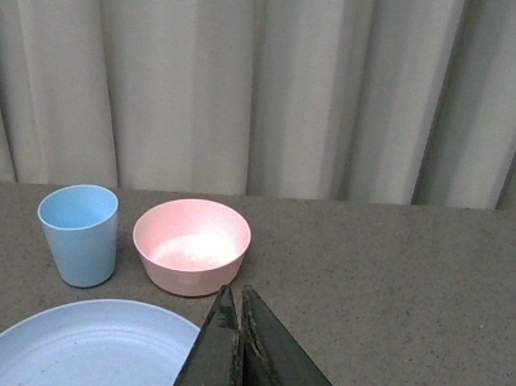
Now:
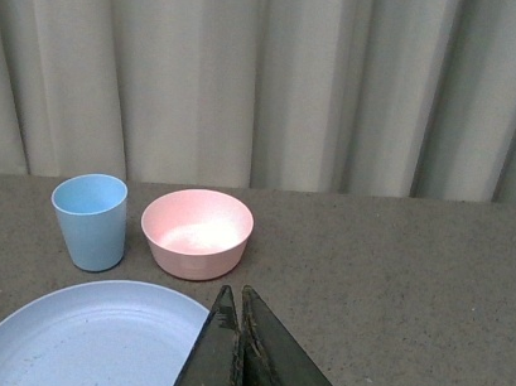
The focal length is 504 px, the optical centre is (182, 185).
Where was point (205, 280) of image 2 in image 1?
[200, 296]
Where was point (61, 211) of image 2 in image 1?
[47, 225]
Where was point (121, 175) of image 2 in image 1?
[112, 183]
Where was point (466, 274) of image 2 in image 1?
[472, 287]
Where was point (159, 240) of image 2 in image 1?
[152, 254]
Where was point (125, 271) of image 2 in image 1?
[116, 287]
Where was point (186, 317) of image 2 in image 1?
[180, 338]
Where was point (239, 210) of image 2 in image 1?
[235, 220]
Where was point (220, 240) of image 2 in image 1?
[215, 252]
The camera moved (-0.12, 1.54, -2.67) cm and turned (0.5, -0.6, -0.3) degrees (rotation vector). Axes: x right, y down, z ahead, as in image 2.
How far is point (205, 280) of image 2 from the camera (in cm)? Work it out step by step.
Match in image 1: (200, 296)
Lens distortion: small
Corrected for the turn = (200, 296) rotated by (-0.5, 0.6, 0.3) degrees = (205, 301)
Disparity in y = 301 - 280 = 21 px
Pixels from centre = 301 - 185 = 116 px
Depth = (focal length × move down - pixels from centre × move ahead) / disparity = (504 × 1.54 - 116 × (-2.67)) / 21 = (776.16 - (-309.72)) / 21 = 1085.88 / 21 = 51.7 cm
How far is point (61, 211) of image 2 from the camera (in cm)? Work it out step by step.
Match in image 1: (47, 225)
Lens distortion: small
Corrected for the turn = (47, 225) rotated by (-0.5, 0.6, 0.3) degrees = (52, 229)
Disparity in y = 229 - 211 = 18 px
Pixels from centre = 229 - 185 = 44 px
Depth = (focal length × move down - pixels from centre × move ahead) / disparity = (504 × 1.54 - 44 × (-2.67)) / 18 = (776.16 - (-117.48)) / 18 = 893.64 / 18 = 49.6 cm
